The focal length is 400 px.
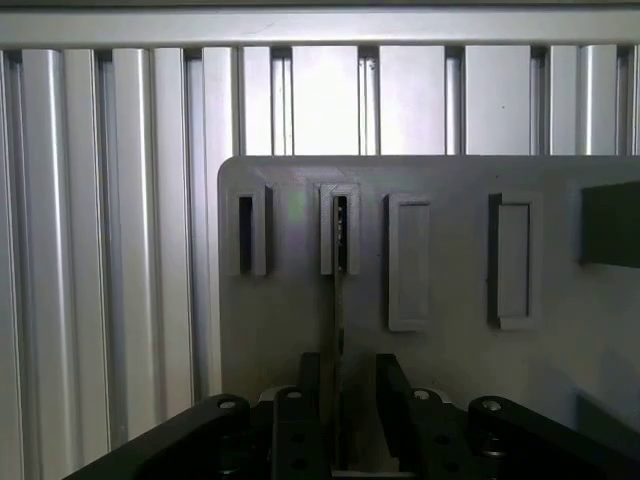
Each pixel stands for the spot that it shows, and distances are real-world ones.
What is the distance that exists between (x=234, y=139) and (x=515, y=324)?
0.148m

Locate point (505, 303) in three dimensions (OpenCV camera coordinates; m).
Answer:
(0.080, 0.025, 0.168)

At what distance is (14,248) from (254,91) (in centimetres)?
13.2

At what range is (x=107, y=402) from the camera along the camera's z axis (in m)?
0.181

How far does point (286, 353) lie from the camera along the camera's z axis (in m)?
0.175

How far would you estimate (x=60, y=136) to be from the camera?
0.177 metres

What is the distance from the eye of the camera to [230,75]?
0.583 feet

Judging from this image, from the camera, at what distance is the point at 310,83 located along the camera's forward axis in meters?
0.178

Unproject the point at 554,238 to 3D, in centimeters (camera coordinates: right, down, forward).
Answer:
(10.5, -0.3, 17.5)

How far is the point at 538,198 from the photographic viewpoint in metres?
0.166

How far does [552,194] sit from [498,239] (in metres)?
0.035

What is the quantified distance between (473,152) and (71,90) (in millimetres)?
185

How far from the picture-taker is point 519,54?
0.179m

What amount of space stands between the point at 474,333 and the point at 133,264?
6.21 inches

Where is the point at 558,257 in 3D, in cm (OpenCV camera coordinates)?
(10.7, 0.6, 17.5)

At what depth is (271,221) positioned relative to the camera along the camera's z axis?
0.540ft

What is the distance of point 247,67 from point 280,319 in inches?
4.52

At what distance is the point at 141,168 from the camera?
178 millimetres
